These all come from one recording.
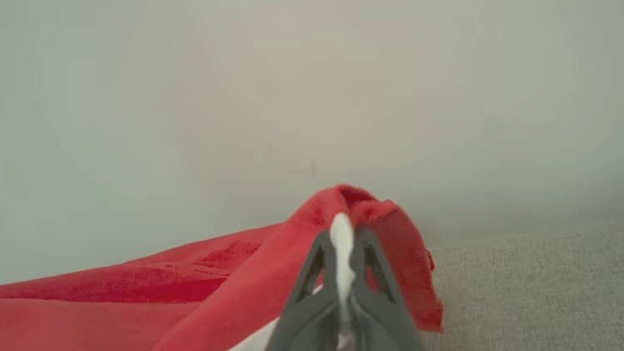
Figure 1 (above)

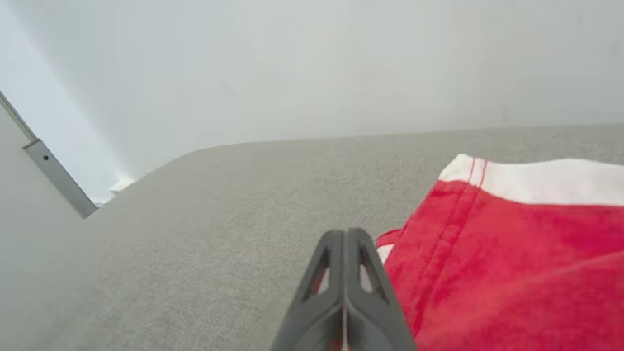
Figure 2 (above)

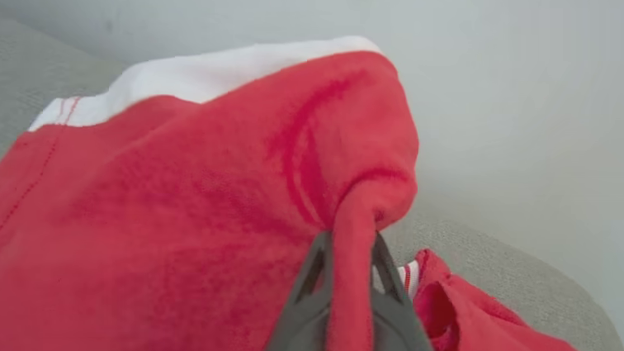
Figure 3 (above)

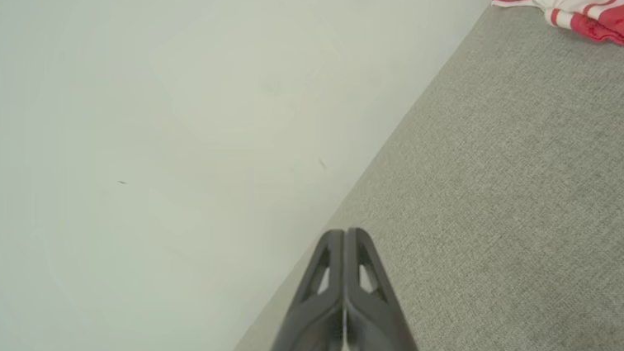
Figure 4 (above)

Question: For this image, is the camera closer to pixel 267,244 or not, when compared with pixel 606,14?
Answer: No

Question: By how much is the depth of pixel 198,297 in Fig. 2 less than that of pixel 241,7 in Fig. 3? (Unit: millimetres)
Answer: 95 millimeters

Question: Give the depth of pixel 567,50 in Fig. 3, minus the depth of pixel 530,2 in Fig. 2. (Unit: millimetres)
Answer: -98 millimeters

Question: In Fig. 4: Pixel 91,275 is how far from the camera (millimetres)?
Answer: 709 millimeters

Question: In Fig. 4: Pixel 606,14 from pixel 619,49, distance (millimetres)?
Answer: 21 millimeters

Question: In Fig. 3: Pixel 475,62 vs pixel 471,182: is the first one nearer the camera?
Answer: Yes

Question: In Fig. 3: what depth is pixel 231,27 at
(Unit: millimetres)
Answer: 402 millimeters

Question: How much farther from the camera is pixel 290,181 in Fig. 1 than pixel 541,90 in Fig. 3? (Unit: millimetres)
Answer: 99 millimeters

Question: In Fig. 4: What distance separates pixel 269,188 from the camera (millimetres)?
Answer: 657 millimeters

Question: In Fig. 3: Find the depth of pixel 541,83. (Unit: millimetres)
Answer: 344 millimeters

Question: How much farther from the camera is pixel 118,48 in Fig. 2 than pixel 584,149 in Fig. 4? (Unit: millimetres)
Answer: 645 millimeters

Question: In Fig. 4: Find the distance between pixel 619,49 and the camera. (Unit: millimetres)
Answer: 216 millimeters

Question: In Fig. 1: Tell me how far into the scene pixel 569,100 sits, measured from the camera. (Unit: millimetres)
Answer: 331 millimeters

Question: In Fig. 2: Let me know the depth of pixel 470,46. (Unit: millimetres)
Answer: 475 millimeters

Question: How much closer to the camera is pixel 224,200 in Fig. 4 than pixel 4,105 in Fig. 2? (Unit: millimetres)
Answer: 330 millimeters

